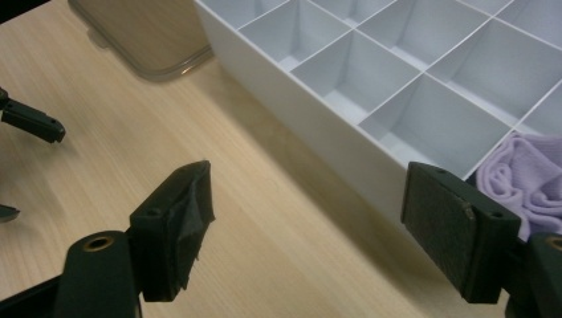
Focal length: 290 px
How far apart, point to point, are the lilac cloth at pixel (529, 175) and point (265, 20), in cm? Straight line: 20.5 centimetres.
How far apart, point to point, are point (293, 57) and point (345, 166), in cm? Straight line: 13.9 centimetres.
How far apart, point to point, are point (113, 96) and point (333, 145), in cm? Straight line: 22.2 centimetres.
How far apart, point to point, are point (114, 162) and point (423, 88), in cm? Straight line: 24.4 centimetres.
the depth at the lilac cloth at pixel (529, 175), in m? About 0.152 metres from the camera.
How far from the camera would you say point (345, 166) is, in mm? Looks like 188 millimetres.
